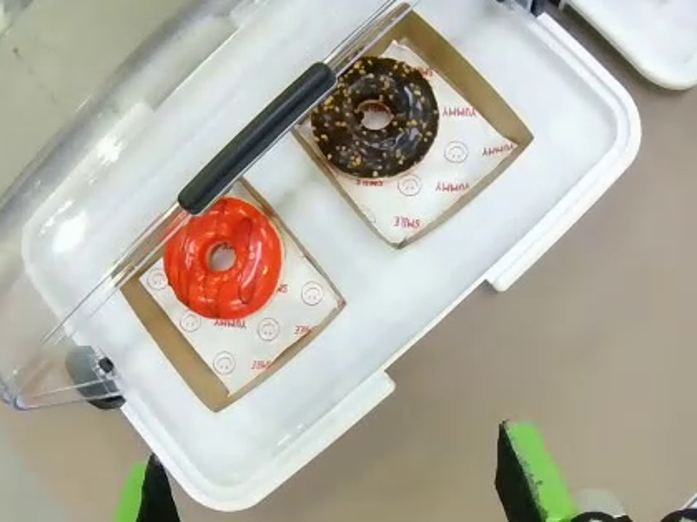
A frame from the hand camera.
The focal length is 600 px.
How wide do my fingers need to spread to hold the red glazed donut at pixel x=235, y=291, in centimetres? 8.8 cm
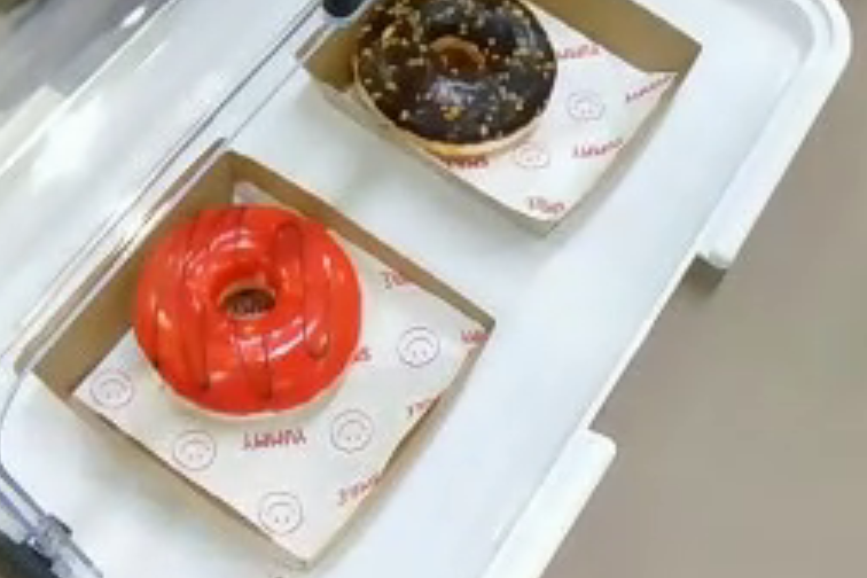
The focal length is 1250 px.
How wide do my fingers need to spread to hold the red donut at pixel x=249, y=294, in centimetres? 9.0 cm
